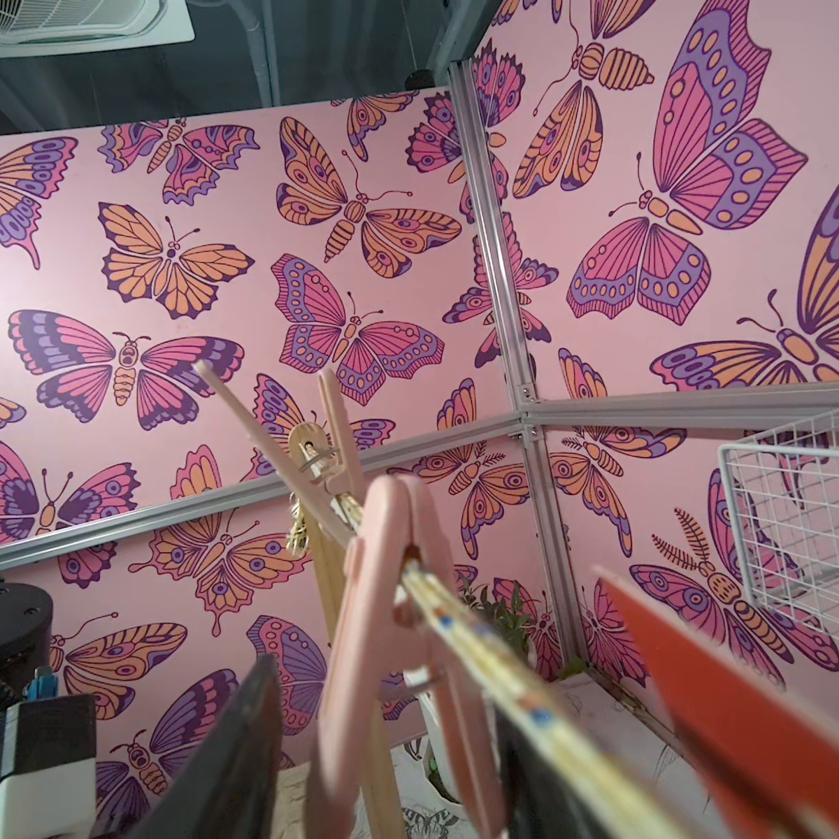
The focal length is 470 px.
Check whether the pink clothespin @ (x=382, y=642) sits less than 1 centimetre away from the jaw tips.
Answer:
No.
